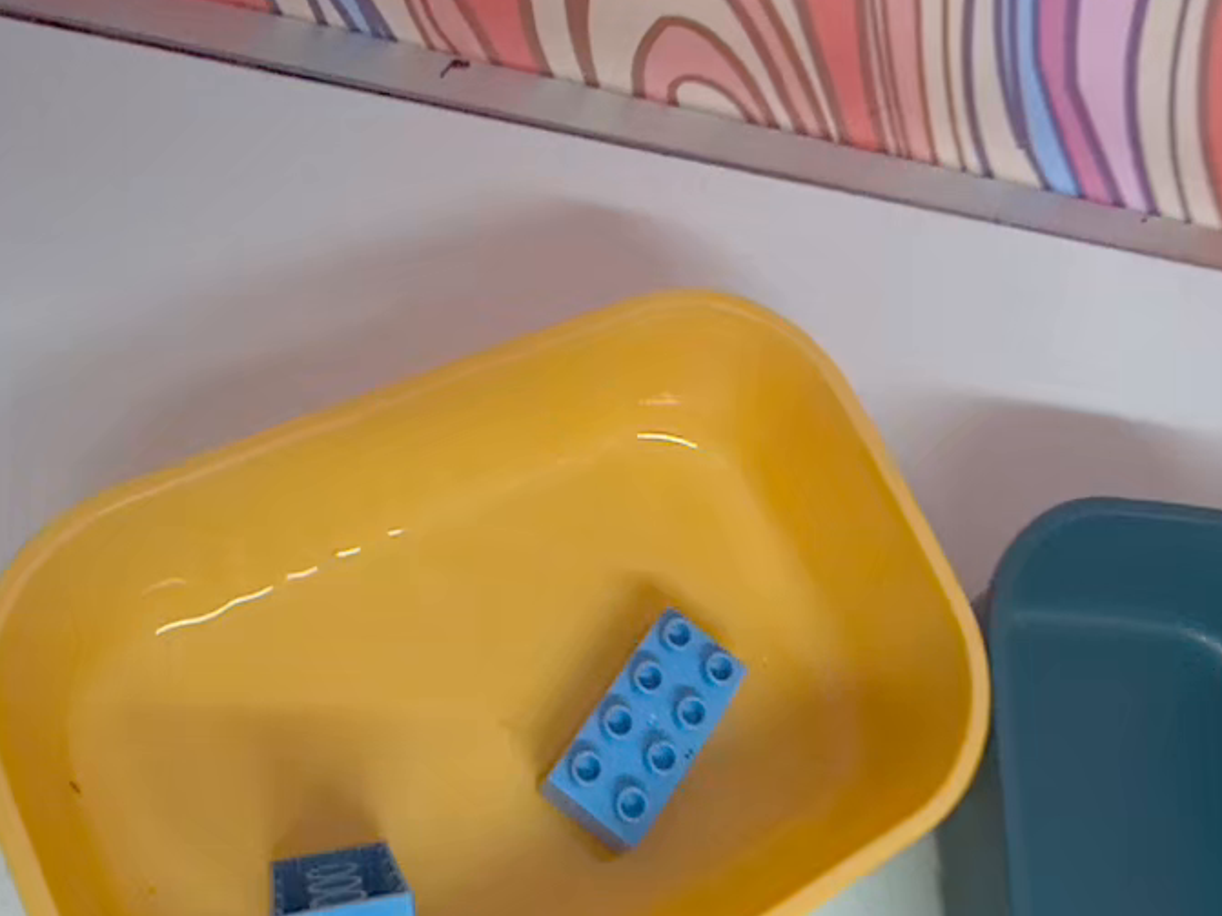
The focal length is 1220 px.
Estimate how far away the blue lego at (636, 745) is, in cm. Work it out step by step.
Actual span ~ 6.6 cm
Edges: (580, 824), (713, 639)
Span in pixels = sqrt((713 - 580)**2 + (824 - 639)**2) = 228 px
Distance = focal length * actual span / span in pixels = 1220 * 6.6 / 228 = 35.3 cm
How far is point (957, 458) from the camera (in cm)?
45.4
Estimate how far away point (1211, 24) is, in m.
0.463
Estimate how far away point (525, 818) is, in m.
0.361
